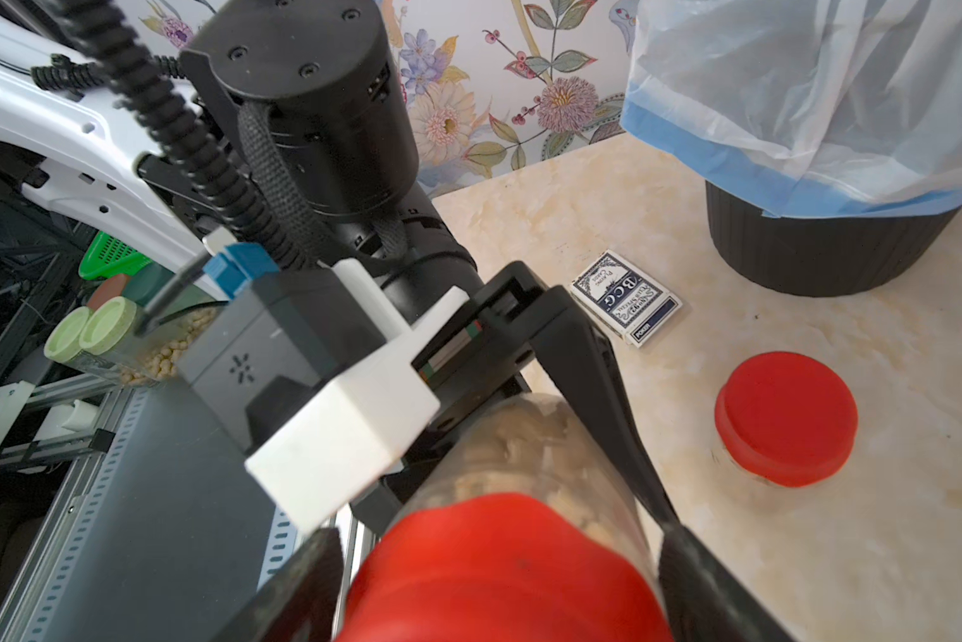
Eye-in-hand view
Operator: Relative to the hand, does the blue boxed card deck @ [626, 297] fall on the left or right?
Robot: Right.
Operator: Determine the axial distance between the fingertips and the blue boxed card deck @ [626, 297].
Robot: 35.0 centimeters.
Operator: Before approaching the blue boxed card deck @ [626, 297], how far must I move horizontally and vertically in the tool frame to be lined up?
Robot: Right by 13.3 centimeters and down by 9.7 centimeters.
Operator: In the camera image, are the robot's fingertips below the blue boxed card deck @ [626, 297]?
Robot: Yes.
